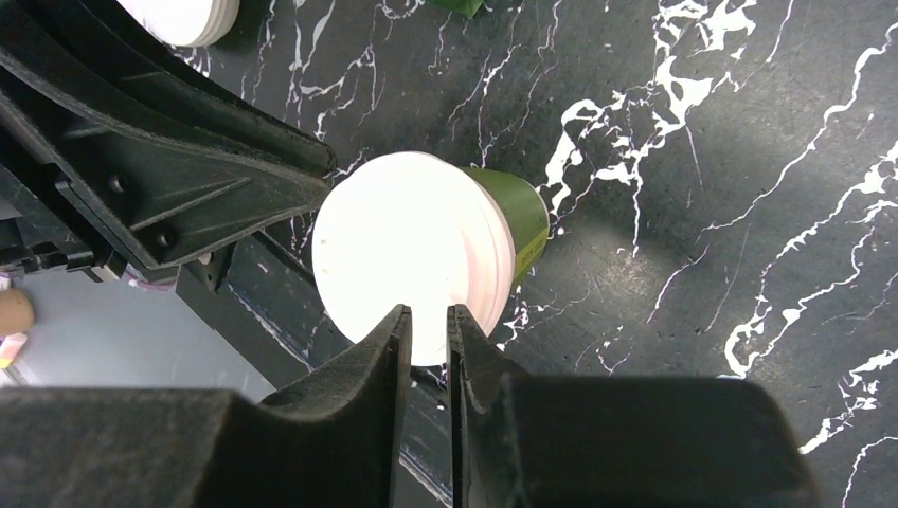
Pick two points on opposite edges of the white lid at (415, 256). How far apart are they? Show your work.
Real size ≈ 8.6 cm
Edge pixels: (317, 219), (508, 293)
Apparent size = sqrt((508 - 317)^2 + (293 - 219)^2) = 205 px
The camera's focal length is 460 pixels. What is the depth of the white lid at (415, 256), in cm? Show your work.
Depth = focal length * real size / apparent size = 460 * 8.6 / 205 = 19.3 cm
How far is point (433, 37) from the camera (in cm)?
28.4
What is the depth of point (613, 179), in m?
0.254
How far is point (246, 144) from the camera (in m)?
0.202
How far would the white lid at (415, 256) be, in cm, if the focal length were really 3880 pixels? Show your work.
Depth = focal length * real size / apparent size = 3880 * 8.6 / 205 = 162.8 cm
